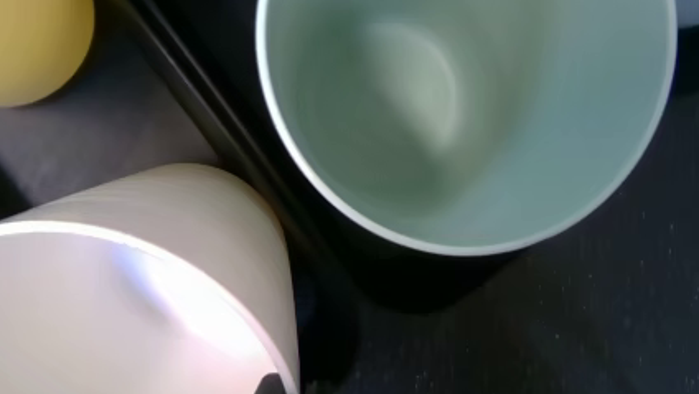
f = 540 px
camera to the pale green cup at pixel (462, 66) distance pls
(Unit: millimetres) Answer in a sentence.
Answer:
From where the picture was taken, the pale green cup at pixel (462, 66) is about 157 mm away.
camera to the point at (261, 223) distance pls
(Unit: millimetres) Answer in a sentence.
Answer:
From where the picture was taken, the point at (261, 223) is about 139 mm away.
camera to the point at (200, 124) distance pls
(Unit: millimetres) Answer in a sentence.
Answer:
From where the picture was taken, the point at (200, 124) is about 169 mm away.
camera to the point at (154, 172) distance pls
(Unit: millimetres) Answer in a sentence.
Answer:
From where the picture was taken, the point at (154, 172) is about 148 mm away.
